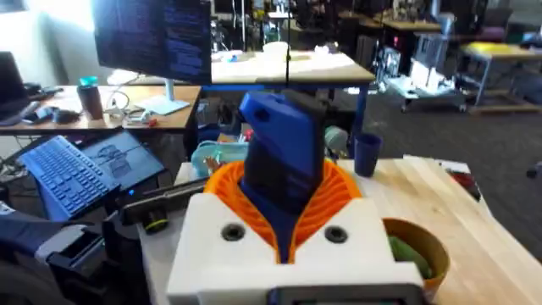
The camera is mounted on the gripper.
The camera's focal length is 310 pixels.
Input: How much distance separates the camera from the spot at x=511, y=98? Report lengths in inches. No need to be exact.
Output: 163 inches
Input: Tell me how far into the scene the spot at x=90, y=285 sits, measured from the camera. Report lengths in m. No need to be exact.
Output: 0.33 meters
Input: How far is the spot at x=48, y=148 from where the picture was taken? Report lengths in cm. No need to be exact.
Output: 100 centimeters
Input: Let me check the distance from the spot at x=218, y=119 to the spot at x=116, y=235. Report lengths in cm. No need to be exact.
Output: 269 centimeters
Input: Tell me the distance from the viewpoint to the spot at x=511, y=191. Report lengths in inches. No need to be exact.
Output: 94 inches
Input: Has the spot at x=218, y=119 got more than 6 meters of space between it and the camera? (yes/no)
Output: no
